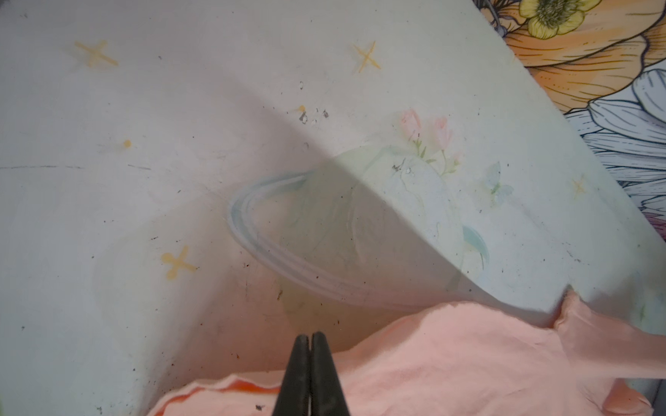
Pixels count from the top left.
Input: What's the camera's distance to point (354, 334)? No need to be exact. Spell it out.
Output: twenty-three centimetres
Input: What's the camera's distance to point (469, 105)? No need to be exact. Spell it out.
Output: twenty-eight centimetres
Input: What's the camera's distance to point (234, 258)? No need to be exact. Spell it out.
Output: nineteen centimetres
